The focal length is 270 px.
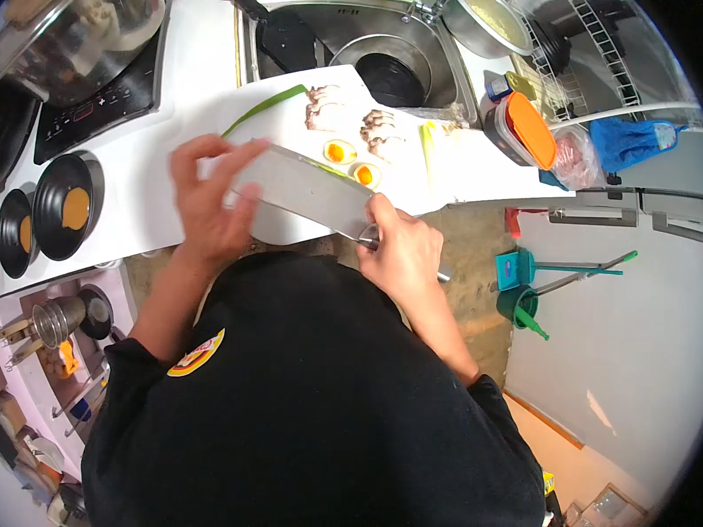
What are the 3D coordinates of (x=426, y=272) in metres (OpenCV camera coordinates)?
(0.078, 0.009, 0.272)

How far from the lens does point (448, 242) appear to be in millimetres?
1544

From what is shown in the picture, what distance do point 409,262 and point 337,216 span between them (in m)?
0.094

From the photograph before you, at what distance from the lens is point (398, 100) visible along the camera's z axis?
0.509m

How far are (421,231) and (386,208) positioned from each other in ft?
0.137

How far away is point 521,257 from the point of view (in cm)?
152.9

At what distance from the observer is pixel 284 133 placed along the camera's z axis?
35.5cm

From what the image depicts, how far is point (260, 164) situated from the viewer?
270 millimetres

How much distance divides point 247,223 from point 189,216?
0.158 feet

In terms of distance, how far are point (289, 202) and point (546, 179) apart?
643 millimetres

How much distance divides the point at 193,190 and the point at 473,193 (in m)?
0.480

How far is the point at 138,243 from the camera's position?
0.312m

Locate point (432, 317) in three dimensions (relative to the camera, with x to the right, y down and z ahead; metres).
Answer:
(0.089, 0.058, 0.281)

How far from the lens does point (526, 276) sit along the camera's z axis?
1.520 m

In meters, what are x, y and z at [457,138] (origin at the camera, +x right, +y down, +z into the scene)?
(0.210, -0.240, 0.452)

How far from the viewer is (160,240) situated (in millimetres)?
326

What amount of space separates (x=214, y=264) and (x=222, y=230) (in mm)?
49

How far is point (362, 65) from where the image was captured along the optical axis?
1.584 ft
